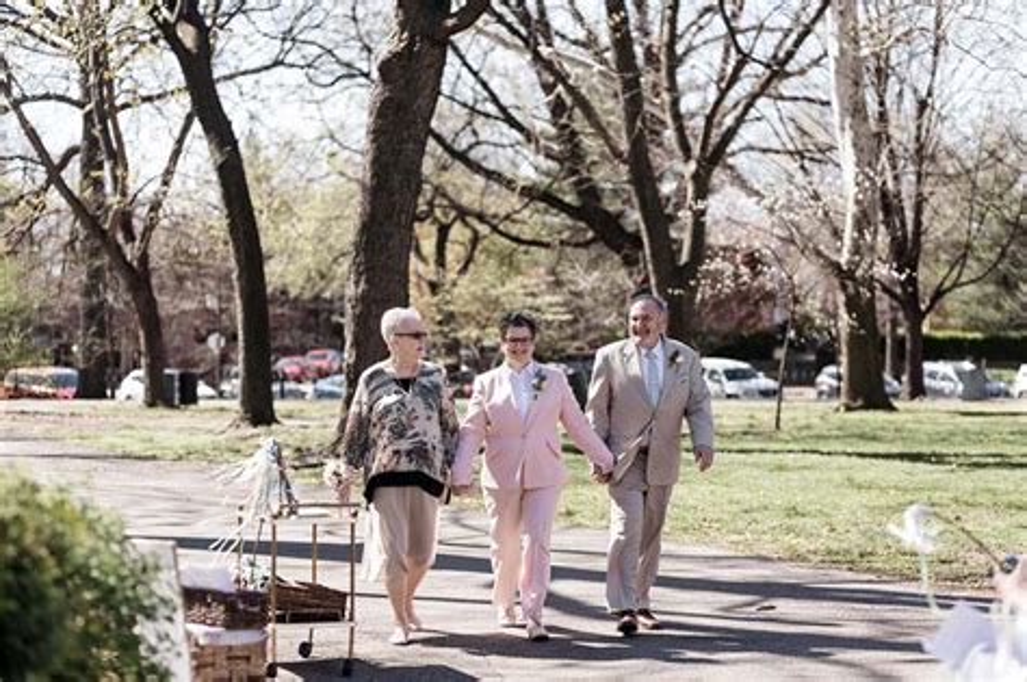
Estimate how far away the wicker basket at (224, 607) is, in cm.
798.8
